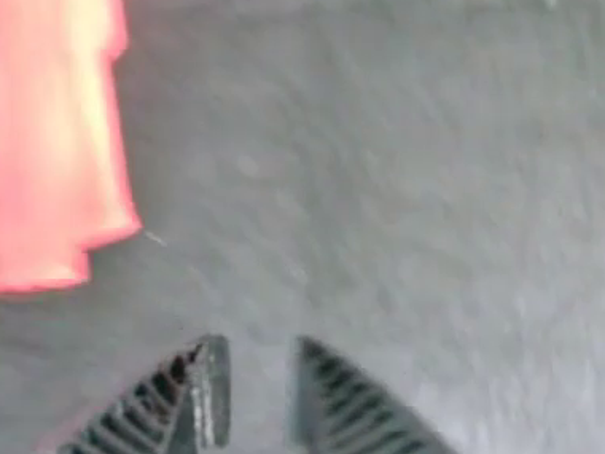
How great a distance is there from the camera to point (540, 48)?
0.21 m

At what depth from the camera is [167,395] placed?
114 mm

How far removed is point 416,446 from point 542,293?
12.3 cm

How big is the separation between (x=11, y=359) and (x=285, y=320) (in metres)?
0.07

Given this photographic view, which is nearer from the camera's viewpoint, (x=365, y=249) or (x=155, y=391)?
(x=155, y=391)

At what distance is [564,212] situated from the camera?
210mm

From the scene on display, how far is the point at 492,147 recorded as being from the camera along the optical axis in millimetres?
206

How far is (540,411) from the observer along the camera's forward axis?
0.21 metres

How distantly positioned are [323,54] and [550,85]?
0.06 m

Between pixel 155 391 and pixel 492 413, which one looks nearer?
pixel 155 391

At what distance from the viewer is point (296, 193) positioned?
197 mm

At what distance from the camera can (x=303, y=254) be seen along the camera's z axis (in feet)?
0.65

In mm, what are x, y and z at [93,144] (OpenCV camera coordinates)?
(-55, -22, 188)

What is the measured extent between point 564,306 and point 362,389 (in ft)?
0.39

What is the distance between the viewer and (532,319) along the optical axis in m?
0.21

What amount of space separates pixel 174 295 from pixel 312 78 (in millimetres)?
70

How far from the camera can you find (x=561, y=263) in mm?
210

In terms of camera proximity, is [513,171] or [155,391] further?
[513,171]

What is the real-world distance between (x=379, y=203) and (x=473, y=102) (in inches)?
1.50

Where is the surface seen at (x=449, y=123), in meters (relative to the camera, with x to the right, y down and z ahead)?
(0.040, -0.029, 0.204)

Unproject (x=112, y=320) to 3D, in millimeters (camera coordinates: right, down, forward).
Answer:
(-51, 25, 191)
